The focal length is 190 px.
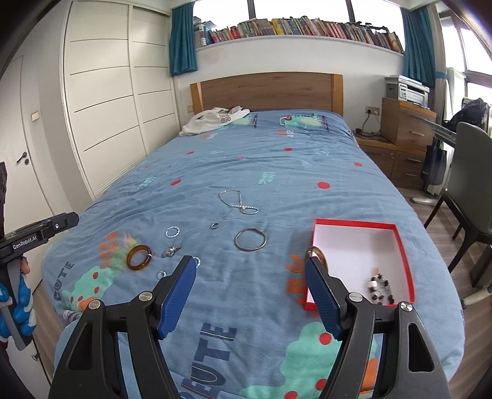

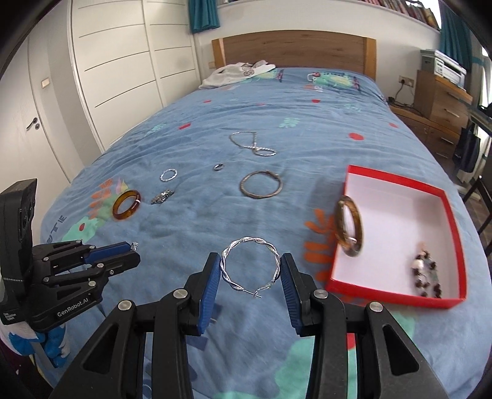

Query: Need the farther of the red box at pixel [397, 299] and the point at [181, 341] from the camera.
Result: the red box at pixel [397, 299]
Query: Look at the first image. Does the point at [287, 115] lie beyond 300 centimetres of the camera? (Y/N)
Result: N
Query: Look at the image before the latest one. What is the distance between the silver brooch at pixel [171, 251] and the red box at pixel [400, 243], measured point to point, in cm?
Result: approximately 52.2 centimetres
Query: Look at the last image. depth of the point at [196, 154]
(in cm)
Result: approximately 42.3 centimetres
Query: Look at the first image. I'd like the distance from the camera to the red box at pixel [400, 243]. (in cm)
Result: approximately 30.5 centimetres
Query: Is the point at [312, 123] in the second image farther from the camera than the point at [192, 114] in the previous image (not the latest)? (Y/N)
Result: N
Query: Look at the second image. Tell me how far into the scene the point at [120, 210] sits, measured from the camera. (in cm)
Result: approximately 33.6 centimetres
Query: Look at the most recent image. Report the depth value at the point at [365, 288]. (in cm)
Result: approximately 15.2 centimetres
